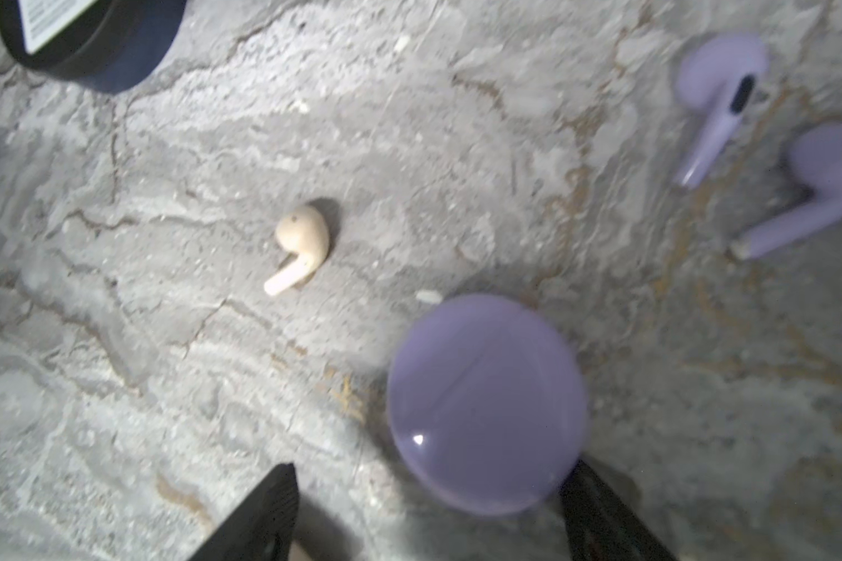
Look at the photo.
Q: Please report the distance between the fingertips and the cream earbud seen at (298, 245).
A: My estimate: 7.6 centimeters.
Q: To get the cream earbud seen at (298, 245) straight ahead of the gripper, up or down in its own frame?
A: The gripper should go up.
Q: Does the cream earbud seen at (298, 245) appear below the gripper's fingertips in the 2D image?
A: No.
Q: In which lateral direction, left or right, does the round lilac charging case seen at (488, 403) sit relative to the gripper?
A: Confirmed: right.
